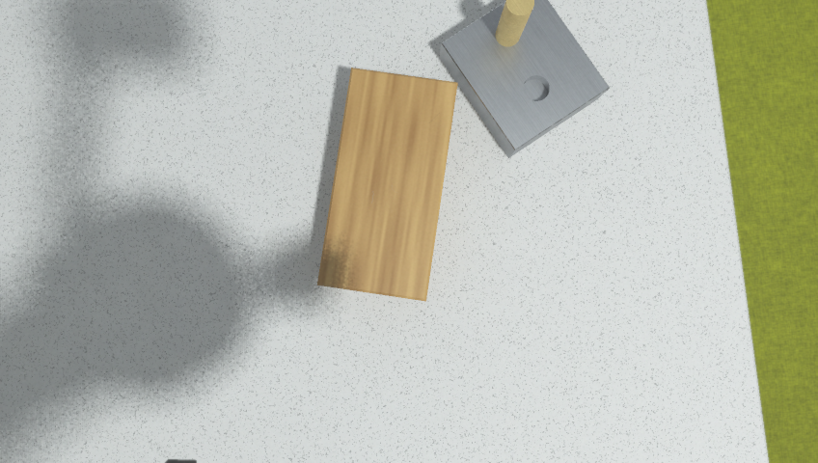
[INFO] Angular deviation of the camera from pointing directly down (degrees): 4
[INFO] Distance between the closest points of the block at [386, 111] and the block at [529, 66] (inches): 0.3
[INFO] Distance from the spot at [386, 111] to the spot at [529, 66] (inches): 3.2
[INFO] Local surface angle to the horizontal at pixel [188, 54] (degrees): 0
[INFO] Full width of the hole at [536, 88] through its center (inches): 0.6
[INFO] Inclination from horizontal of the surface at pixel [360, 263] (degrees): 0
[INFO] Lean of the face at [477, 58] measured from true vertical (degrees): 90
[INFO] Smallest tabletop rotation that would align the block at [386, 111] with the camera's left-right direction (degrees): 82
